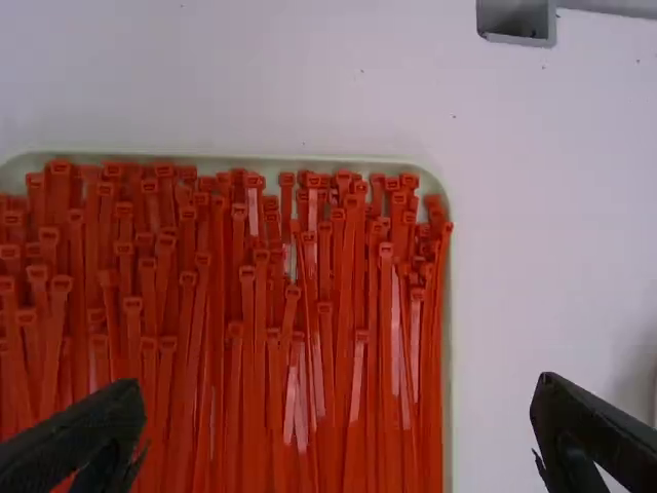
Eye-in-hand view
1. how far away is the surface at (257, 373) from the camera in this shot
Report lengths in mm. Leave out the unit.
235
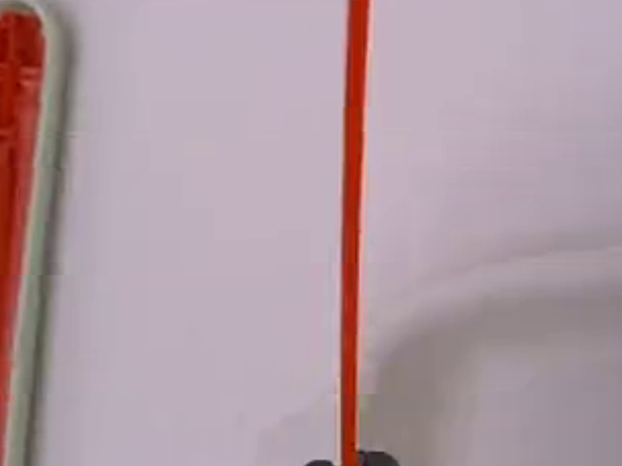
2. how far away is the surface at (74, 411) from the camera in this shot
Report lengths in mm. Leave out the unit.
331
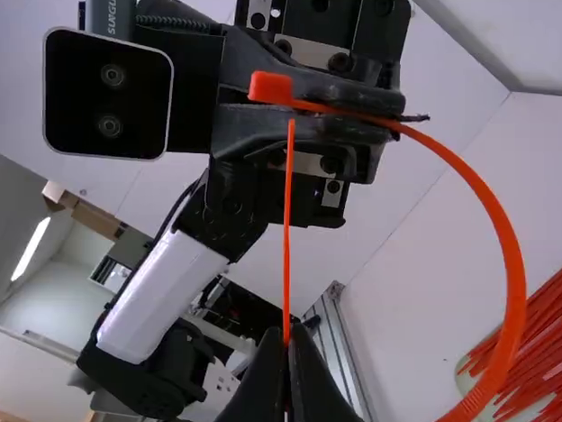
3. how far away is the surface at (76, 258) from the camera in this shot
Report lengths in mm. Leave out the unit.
5162
